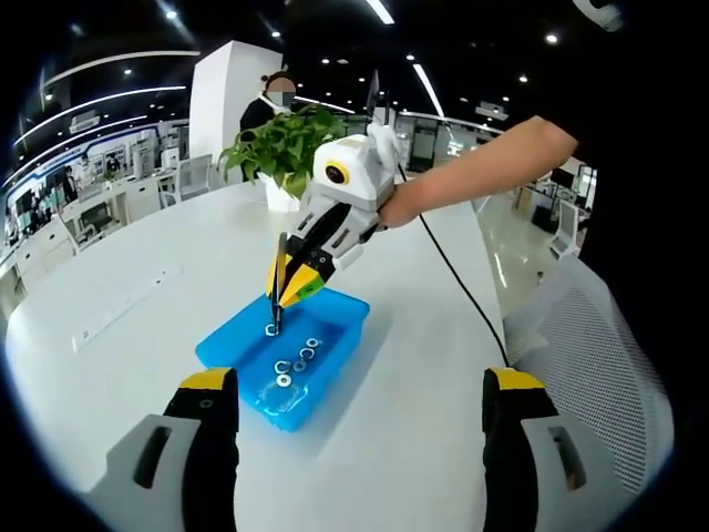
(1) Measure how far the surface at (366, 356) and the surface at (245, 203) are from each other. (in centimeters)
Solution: 75.1 cm
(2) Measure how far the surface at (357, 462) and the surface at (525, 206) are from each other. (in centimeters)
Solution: 552.1 cm
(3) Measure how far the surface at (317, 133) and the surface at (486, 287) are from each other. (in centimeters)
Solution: 58.2 cm
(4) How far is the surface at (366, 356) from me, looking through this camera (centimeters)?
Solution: 26.5 cm
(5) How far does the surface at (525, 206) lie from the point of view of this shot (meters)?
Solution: 4.026 m
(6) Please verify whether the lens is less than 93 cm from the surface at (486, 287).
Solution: yep
